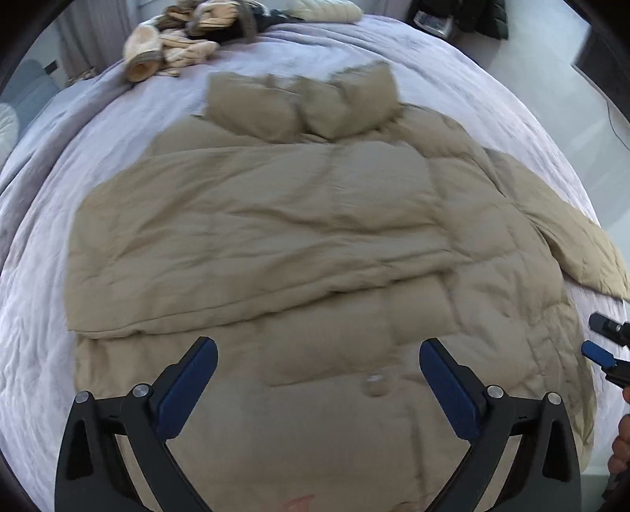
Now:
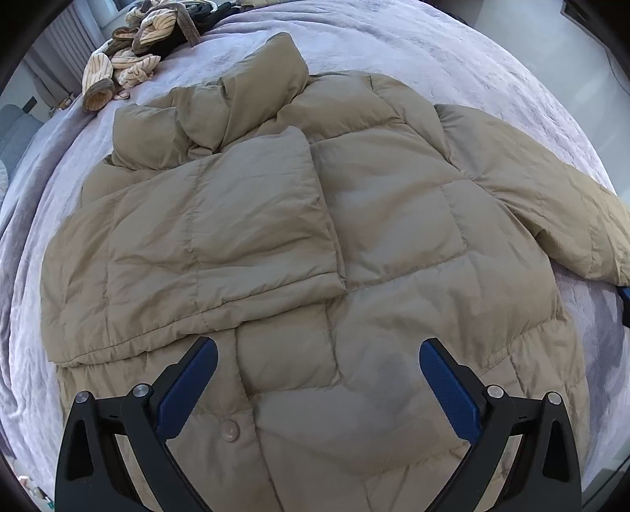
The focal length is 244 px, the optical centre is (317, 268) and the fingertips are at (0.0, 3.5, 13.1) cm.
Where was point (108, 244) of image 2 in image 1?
[214, 196]
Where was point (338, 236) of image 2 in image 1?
[446, 228]
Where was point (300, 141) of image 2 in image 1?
[417, 155]
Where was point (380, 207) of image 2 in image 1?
[465, 213]
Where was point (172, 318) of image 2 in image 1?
[322, 274]
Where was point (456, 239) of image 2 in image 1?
[510, 241]
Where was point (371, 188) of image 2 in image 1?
[458, 199]
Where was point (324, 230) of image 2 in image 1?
[445, 221]
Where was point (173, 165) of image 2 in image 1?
[284, 141]
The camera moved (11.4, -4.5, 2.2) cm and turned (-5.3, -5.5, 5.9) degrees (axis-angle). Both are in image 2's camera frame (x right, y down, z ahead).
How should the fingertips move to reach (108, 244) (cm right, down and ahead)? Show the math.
Same point in image 1: (214, 196)
Lens distortion: too large to triangulate
Estimated depth: about 15.6 cm
Right of the camera: about -18.5 cm
Down from the camera: about -2.1 cm
Offset = (right, down, depth) - fingertips = (-18.5, -2.1, 15.6) - (0.0, 3.5, 13.1) = (-18.5, -5.6, 2.5) cm
If I closed now, would that point be between the fingertips? no
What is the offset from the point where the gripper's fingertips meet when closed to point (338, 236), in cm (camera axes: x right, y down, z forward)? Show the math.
Same point in image 1: (446, 228)
Lens distortion: too large to triangulate
Estimated depth: about 15.6 cm
Right of the camera = (x - centre x) * depth / focal length = (338 - 317) * 15.6 / 244 = 1.3 cm
Down from the camera = (y - centre y) * depth / focal length = (236 - 268) * 15.6 / 244 = -2.0 cm
Offset = (right, down, depth) - fingertips = (1.3, -2.0, 15.6) - (0.0, 3.5, 13.1) = (1.3, -5.5, 2.5) cm
If I closed now, would that point be between the fingertips? no
